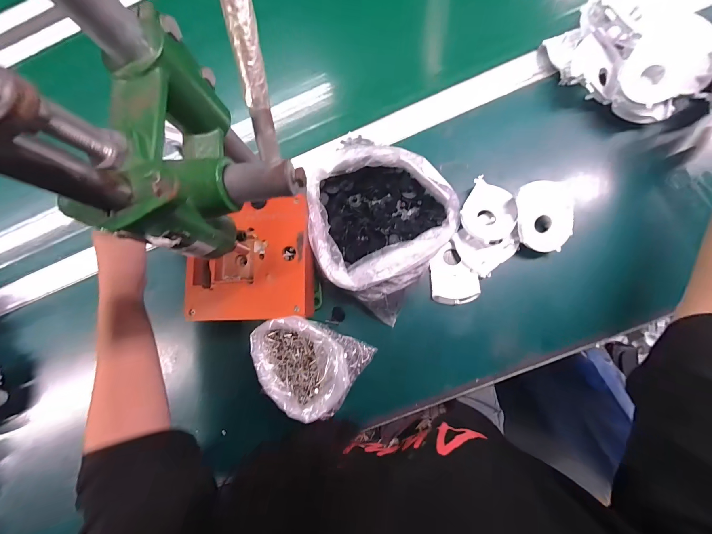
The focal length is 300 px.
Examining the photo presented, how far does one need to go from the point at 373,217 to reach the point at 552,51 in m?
0.335

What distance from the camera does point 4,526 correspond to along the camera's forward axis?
422 millimetres

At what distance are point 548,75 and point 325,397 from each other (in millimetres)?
516

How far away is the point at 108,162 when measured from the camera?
13.7cm

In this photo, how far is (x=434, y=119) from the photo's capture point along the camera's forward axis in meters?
0.439

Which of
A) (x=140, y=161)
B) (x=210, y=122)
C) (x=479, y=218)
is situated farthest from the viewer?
(x=479, y=218)

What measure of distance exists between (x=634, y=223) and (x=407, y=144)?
1.051ft

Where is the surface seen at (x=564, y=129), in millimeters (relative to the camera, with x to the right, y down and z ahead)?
(280, -185, 408)

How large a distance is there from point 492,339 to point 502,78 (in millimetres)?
369

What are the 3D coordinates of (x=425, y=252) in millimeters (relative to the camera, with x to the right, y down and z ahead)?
(87, -18, 377)

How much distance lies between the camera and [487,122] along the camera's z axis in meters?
0.426

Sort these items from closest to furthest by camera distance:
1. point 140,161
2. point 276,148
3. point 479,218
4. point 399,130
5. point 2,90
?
point 2,90, point 140,161, point 276,148, point 479,218, point 399,130

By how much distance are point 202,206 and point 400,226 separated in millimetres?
258

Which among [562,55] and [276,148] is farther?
[562,55]

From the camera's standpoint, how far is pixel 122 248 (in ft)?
1.186

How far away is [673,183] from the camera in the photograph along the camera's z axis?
39.4cm

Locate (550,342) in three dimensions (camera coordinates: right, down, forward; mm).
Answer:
(243, 95, 380)

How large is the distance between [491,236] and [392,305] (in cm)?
15.4

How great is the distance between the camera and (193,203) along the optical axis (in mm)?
207

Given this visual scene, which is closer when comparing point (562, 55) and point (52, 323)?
point (562, 55)

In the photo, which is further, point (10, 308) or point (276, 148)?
point (10, 308)

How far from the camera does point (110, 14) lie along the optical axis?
0.174 metres

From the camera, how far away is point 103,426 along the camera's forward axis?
307 mm
